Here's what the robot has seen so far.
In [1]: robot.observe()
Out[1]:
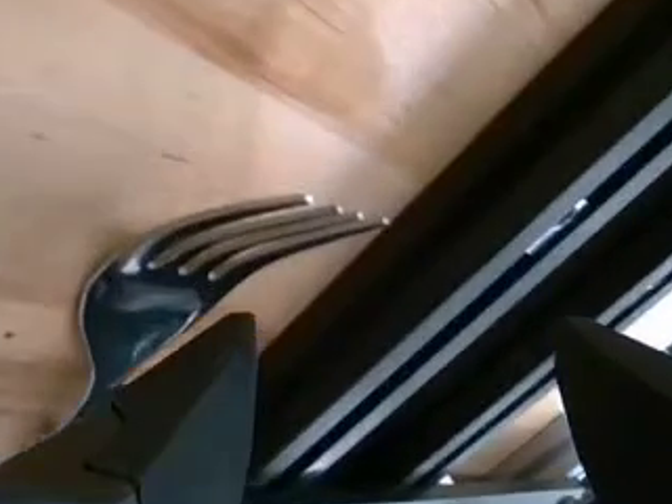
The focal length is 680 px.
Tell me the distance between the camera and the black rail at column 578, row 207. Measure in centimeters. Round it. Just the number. 13
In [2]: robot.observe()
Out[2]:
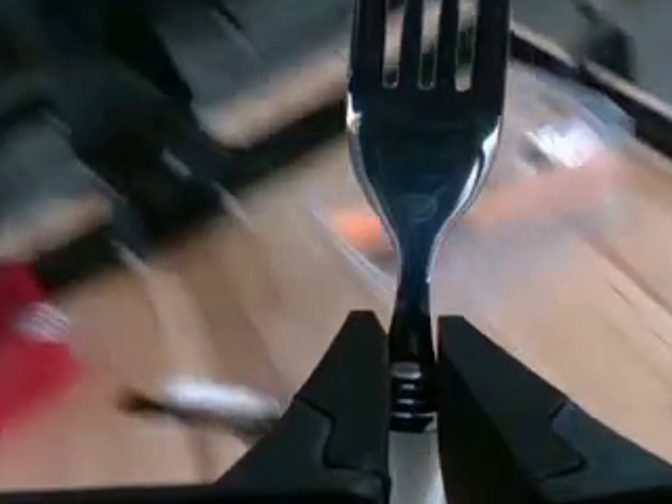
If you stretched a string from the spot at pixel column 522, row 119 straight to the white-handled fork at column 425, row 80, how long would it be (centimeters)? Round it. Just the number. 47
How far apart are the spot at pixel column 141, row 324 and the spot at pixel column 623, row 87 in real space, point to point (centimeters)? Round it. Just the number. 45
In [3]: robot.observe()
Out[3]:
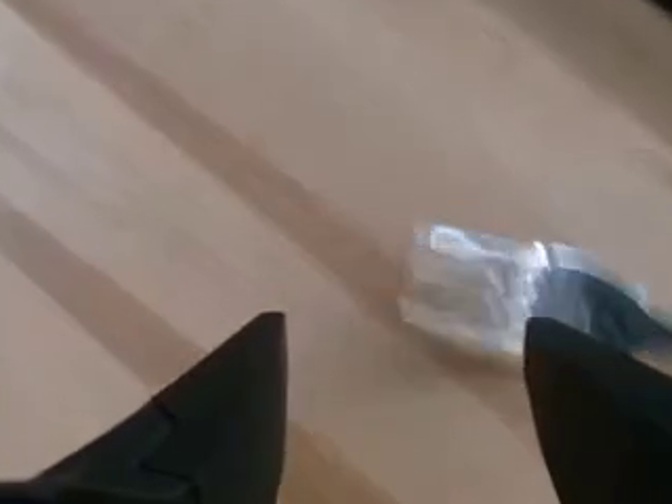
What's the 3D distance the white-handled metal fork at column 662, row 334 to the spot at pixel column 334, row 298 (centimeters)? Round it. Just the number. 7
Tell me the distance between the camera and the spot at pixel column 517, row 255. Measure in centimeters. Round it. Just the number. 15
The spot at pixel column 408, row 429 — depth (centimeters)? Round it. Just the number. 14
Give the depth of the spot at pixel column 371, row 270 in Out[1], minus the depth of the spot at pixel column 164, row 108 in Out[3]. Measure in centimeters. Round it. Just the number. -2
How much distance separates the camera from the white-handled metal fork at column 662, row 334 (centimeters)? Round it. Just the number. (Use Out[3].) 14
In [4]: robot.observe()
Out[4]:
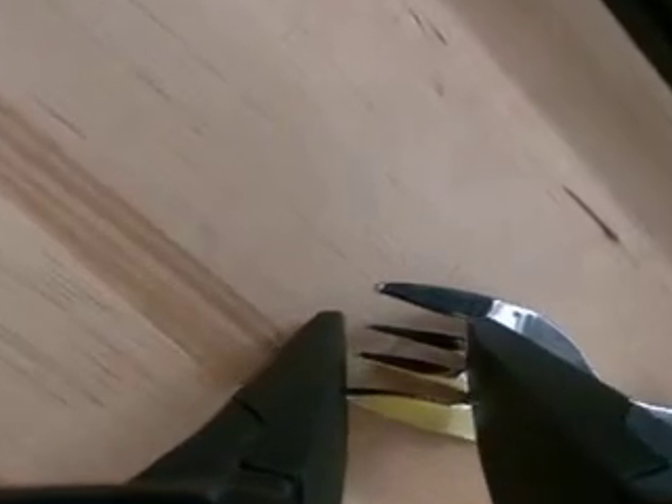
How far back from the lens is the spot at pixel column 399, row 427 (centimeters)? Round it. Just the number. 11
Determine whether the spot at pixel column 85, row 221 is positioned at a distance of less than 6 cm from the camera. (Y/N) N
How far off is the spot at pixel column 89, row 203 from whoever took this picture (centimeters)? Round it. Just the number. 9
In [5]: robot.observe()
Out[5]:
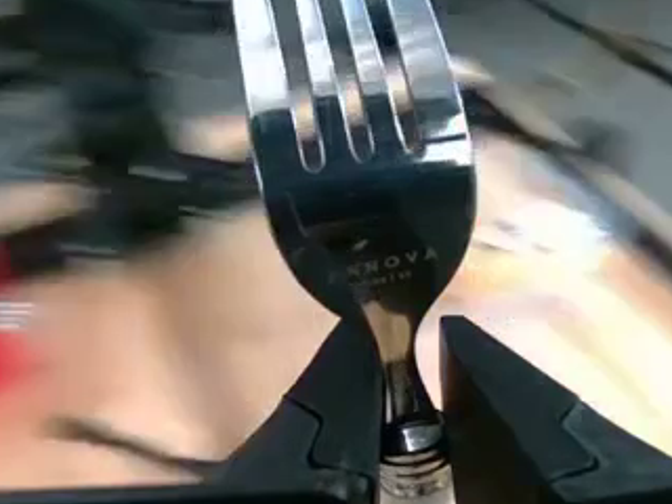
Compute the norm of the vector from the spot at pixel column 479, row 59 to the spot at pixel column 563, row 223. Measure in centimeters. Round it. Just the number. 234
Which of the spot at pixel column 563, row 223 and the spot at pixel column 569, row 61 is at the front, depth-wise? spot at pixel column 563, row 223
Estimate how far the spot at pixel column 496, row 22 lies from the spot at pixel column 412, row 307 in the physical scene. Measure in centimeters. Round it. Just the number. 311
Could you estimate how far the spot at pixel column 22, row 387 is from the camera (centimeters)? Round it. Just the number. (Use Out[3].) 15
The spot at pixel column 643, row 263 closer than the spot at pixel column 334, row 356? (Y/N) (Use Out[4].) N
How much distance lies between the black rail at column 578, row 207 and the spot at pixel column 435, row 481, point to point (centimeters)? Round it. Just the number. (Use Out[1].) 10
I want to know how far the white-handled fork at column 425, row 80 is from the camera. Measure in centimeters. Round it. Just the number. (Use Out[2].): 9
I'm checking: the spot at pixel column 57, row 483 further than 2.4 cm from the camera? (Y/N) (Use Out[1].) Y
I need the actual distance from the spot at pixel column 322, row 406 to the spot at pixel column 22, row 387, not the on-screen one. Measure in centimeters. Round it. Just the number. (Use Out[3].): 6
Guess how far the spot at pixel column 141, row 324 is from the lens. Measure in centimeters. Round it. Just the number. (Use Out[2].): 59
